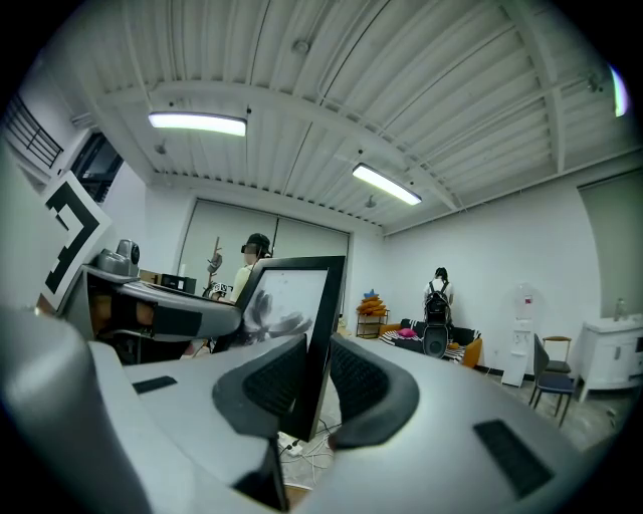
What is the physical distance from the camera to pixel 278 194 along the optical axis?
2715mm

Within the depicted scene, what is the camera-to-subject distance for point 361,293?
3166 mm

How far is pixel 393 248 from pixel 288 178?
269.5 cm

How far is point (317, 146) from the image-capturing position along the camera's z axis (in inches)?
62.12

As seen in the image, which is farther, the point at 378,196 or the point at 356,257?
the point at 356,257

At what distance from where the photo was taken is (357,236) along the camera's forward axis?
10.832 feet

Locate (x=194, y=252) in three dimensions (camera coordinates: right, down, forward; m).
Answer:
(-2.261, -0.193, 2.296)

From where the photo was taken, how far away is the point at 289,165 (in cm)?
194.1

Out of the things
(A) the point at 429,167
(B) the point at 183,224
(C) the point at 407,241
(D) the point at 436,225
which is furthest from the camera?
(C) the point at 407,241

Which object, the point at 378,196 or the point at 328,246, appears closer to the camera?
the point at 378,196

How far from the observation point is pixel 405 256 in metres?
3.04

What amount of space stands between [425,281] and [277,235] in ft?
9.74

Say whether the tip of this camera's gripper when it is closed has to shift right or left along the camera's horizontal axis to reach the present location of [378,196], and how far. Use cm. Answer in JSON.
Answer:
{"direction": "right", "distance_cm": 103.5}

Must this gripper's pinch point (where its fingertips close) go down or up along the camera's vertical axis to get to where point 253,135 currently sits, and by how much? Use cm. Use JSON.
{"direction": "up", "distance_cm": 158.3}

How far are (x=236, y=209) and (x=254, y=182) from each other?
668 mm

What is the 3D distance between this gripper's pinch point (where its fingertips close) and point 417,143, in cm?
214.4

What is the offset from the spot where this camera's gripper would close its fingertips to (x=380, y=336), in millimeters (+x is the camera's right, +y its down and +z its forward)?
(1133, 1318, 2454)

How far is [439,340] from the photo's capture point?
146.4 centimetres

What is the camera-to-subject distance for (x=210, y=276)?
174.3 centimetres

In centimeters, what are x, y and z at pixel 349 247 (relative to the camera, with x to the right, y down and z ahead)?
(66.3, -35.0, 336.7)

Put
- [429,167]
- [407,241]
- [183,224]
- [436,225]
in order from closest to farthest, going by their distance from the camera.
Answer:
[429,167]
[183,224]
[436,225]
[407,241]

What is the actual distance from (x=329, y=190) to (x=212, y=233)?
225.4 centimetres

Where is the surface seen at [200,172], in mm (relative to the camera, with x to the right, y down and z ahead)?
(-2073, -1586, 2014)

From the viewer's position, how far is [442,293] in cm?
157.9

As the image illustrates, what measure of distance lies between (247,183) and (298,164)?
110.4 cm

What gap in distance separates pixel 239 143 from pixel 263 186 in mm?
962

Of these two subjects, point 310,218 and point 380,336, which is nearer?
point 380,336
